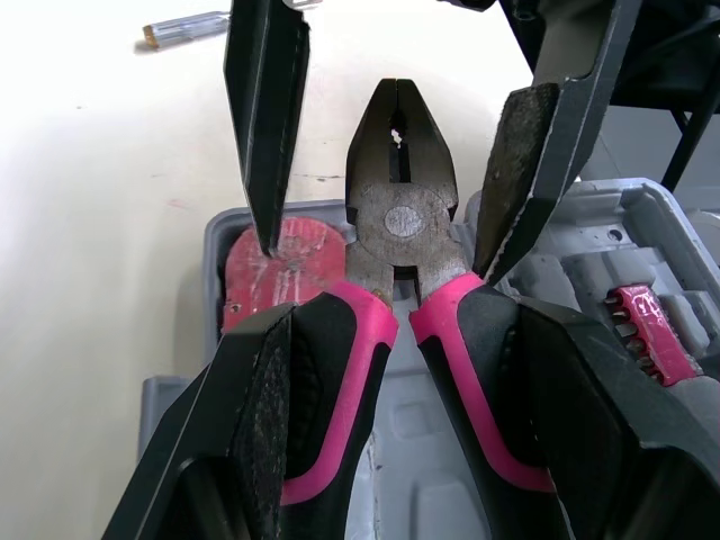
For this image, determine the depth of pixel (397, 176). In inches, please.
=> 4 in
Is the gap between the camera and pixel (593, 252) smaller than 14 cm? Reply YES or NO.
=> NO
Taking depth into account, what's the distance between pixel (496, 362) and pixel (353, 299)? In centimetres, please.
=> 3 cm
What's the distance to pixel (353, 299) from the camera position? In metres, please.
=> 0.08 m
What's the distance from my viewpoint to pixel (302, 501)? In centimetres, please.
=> 7 cm
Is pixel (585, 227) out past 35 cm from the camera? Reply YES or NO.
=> NO
